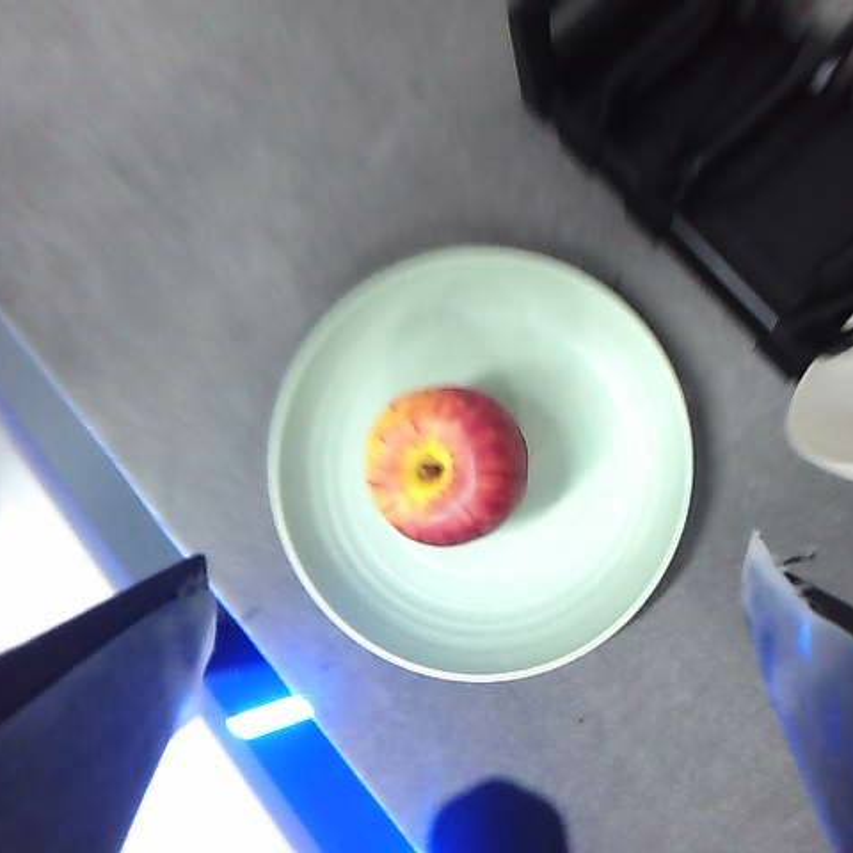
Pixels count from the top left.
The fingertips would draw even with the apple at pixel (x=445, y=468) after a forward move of 18.8 centimeters.
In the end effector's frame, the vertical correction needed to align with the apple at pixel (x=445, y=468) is 6.5 centimeters down.
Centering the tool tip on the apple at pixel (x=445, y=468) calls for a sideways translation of 1.6 centimeters left.
